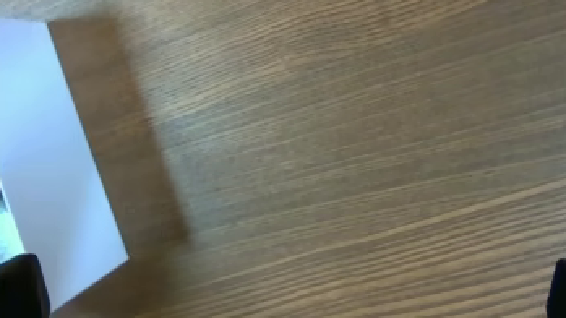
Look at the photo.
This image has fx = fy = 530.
Would you need to slide right to line up with the box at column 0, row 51?
No.
With 30 cm more along my pointing direction, would I still be short of the box?
No.
